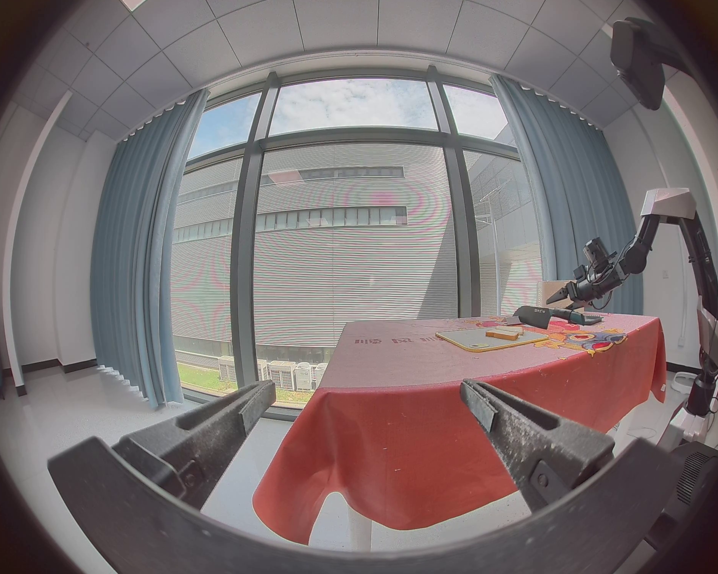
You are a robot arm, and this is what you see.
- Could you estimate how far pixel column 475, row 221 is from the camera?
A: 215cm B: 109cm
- B
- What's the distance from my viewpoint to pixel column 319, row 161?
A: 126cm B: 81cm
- A
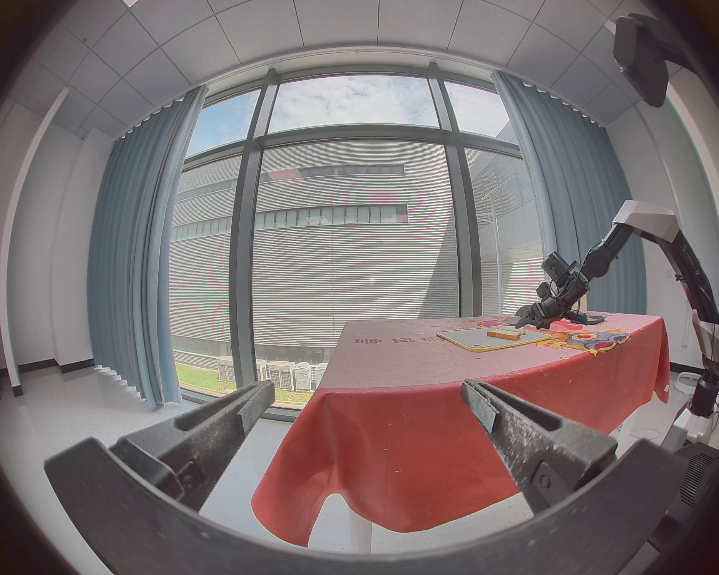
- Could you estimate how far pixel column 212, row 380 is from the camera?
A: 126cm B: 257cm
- A
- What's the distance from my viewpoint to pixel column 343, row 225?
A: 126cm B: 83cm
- A
